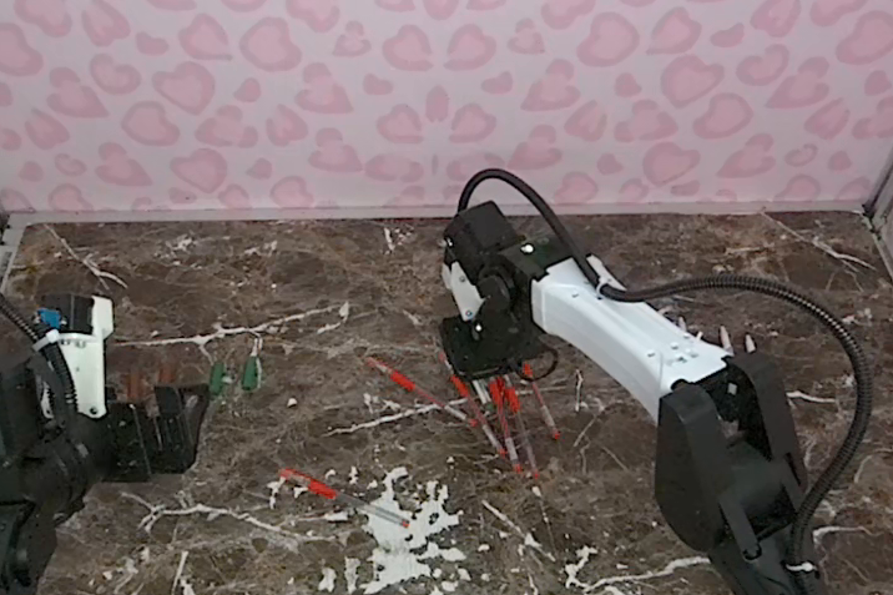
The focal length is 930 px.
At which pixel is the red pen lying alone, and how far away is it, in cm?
(289, 473), 99.0 cm
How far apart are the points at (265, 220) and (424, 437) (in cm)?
39.1
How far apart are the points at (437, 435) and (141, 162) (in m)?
0.531
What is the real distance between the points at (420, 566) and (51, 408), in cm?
40.5
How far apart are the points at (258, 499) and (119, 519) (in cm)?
14.3
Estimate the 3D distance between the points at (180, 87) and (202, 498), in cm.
48.4
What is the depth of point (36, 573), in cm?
55.7
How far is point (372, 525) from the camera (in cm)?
95.5
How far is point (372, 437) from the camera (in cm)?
101.9
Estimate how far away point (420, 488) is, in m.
0.978
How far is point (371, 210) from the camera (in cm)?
122.3
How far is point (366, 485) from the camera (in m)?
0.980
